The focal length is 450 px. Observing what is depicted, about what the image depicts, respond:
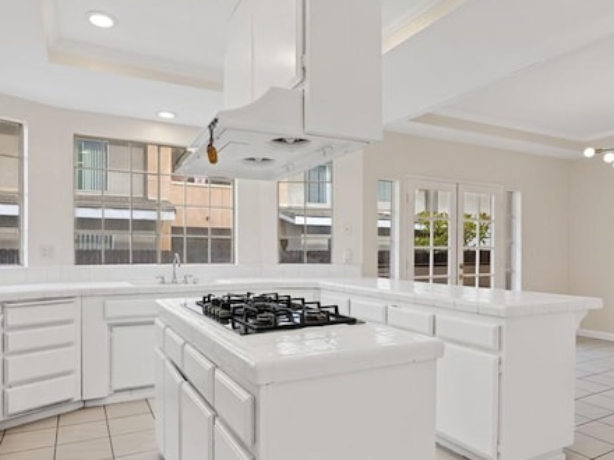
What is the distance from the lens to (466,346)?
96.5 inches

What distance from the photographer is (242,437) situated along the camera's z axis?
1.22 metres

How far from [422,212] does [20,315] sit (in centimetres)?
422

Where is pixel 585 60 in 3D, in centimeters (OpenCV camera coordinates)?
(224, -136, 381)

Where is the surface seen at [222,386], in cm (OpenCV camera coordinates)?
(-26, 47, 134)

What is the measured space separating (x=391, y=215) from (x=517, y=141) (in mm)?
1899

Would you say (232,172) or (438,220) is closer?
(232,172)

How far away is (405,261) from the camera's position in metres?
5.25

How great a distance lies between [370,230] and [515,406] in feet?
9.46

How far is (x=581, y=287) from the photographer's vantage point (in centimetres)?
652

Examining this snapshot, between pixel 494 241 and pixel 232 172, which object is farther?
pixel 494 241

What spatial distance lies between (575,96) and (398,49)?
2682 mm

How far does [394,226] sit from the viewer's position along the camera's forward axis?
5280mm

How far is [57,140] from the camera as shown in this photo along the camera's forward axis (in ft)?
12.4

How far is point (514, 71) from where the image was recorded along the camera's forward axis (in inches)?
130

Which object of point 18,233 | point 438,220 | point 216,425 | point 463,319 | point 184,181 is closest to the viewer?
point 216,425

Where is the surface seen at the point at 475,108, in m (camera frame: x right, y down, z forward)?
(1.79, -1.30, 4.97)

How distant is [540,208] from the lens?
6.42 m

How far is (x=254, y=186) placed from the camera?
460 centimetres

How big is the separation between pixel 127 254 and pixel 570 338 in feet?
11.4

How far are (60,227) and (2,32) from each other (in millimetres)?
1692

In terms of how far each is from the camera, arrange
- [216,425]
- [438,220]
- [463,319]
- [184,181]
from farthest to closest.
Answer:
[438,220]
[184,181]
[463,319]
[216,425]
